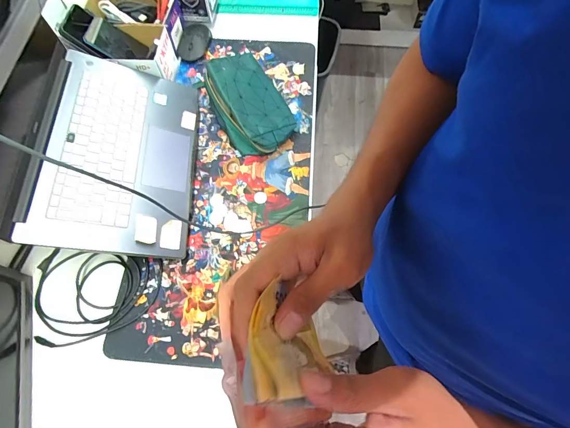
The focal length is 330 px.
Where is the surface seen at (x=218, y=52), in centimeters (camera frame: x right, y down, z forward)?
(-14.9, -36.3, 74.5)

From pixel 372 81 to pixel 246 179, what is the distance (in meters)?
1.35

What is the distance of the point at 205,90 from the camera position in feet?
2.29

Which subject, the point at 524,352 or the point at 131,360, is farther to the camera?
the point at 131,360

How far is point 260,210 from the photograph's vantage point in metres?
0.60

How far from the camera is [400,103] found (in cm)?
33.9

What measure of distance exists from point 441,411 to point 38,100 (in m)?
0.70

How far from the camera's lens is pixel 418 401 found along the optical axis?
20.6 cm

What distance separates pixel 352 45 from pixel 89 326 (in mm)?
1820

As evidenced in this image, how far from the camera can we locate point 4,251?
494 mm

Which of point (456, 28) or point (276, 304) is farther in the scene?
point (456, 28)

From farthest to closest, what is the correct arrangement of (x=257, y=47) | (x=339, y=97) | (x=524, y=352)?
(x=339, y=97) > (x=257, y=47) > (x=524, y=352)

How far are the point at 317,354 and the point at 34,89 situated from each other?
62.8cm

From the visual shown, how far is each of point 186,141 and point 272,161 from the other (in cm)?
16.5

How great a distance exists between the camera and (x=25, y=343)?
499 mm

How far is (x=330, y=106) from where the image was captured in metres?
1.62

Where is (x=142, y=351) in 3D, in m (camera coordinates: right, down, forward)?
(-0.216, 0.208, 0.503)

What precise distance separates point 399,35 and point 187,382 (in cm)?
187.7

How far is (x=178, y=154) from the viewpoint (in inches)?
23.88

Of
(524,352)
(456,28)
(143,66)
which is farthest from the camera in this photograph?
(143,66)

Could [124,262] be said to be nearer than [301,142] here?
Yes

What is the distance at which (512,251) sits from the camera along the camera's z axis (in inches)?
8.16

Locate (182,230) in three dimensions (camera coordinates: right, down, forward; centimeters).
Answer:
(-16.6, 2.7, 54.0)
